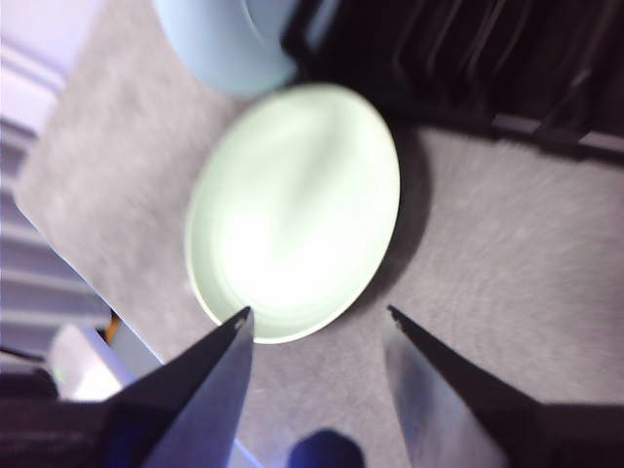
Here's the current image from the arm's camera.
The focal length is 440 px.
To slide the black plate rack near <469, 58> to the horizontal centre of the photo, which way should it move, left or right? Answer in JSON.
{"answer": "left"}
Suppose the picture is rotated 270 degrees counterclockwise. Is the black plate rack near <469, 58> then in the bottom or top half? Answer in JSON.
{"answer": "bottom"}
